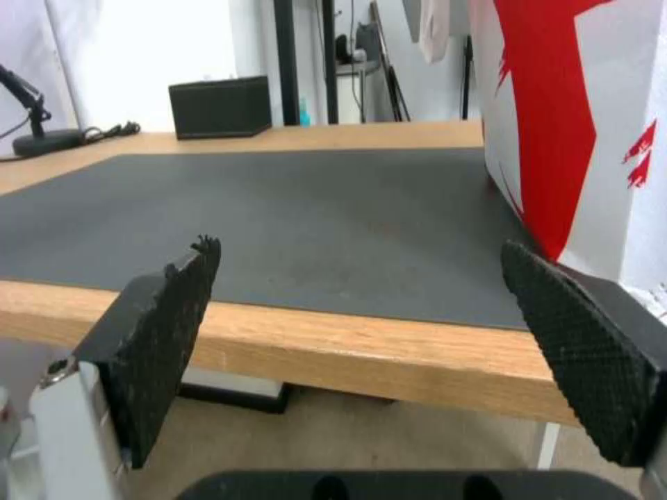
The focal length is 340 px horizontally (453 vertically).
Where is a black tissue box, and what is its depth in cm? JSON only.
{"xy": [226, 108], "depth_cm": 77.4}
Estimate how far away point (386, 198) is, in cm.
40.5
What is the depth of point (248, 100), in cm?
76.5
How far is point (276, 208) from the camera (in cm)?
40.9
